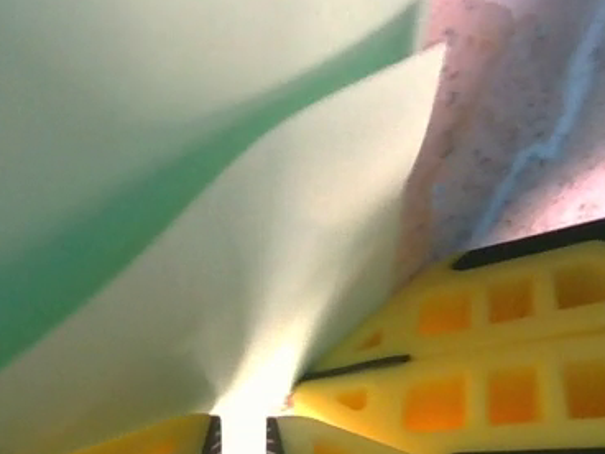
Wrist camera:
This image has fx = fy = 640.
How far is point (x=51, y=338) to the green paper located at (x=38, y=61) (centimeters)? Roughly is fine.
about 3 centimeters
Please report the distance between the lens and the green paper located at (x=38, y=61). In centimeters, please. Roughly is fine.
about 5 centimeters
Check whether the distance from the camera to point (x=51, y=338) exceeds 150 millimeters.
no
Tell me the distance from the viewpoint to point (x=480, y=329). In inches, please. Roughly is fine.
about 4 inches
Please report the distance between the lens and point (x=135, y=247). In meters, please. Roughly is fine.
about 0.07 meters
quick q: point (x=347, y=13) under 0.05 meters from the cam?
no
